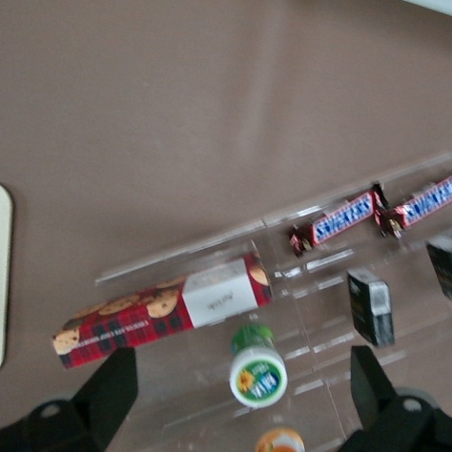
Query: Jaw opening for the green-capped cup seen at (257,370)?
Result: That'd be about 5.3 cm.
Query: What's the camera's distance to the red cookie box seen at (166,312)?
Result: 39.6 cm from the camera.
